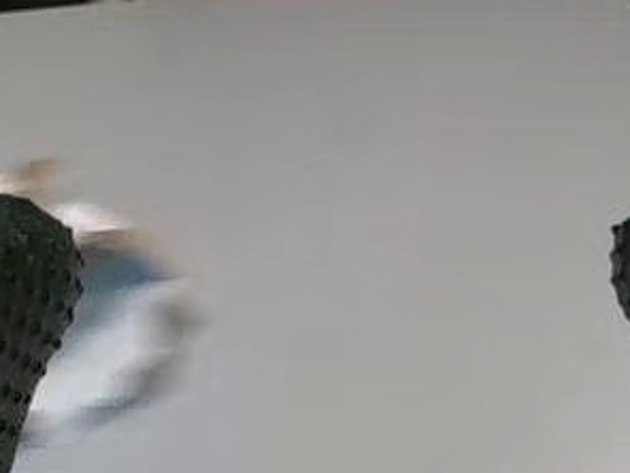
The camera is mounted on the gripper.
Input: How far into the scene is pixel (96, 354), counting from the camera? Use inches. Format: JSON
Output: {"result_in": 10.3}
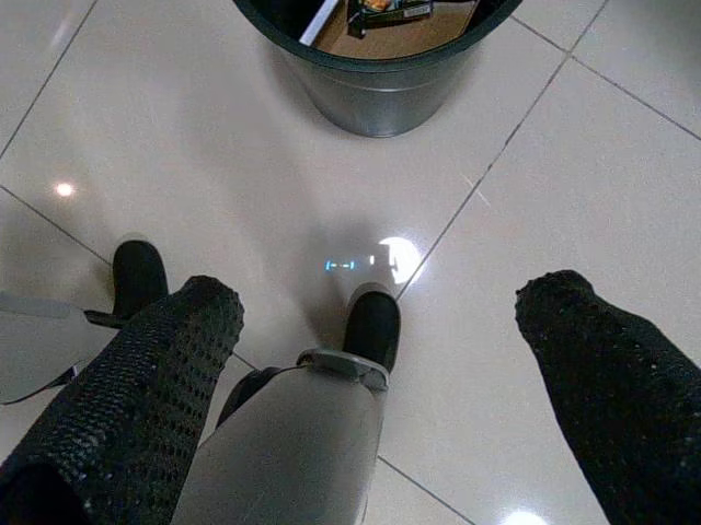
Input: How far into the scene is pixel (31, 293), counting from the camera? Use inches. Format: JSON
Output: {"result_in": 23.9}
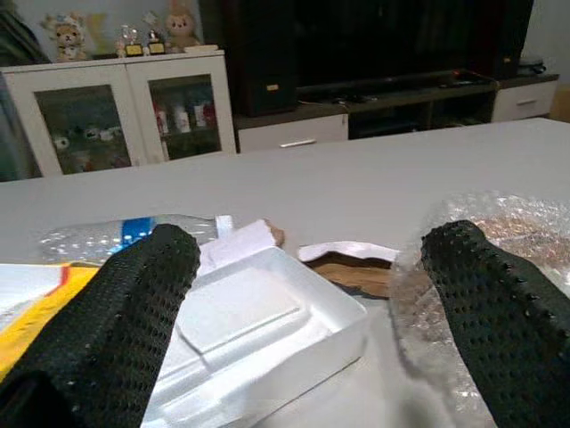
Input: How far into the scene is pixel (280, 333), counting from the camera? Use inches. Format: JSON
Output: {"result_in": 7.7}
